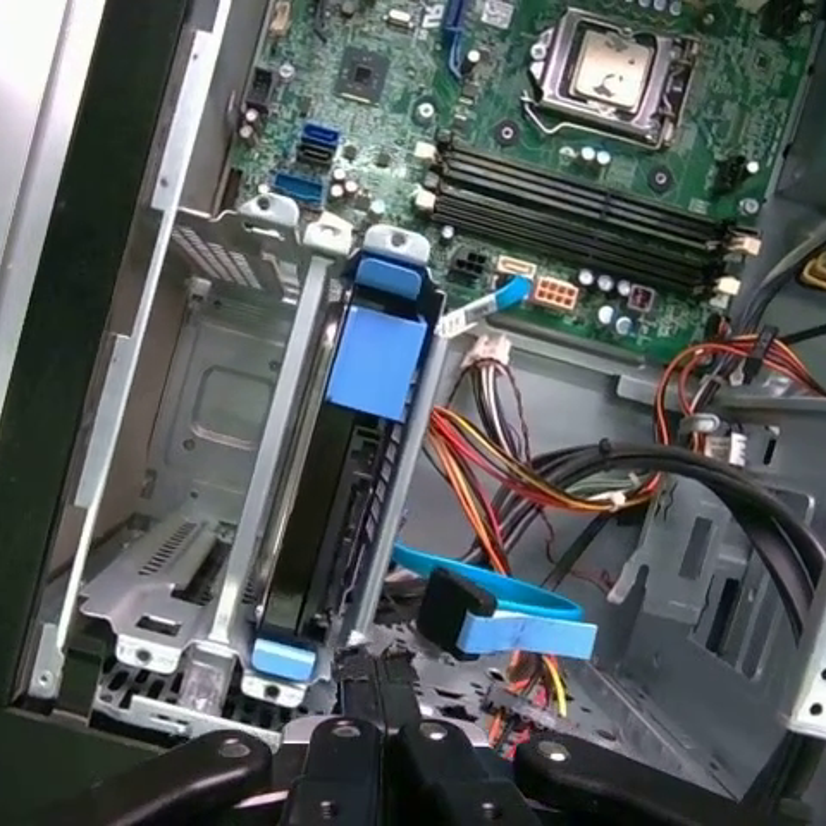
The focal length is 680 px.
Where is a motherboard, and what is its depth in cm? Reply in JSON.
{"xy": [585, 147], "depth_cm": 30.8}
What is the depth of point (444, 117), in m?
0.314
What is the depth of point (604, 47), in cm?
30.8
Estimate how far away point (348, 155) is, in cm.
31.2
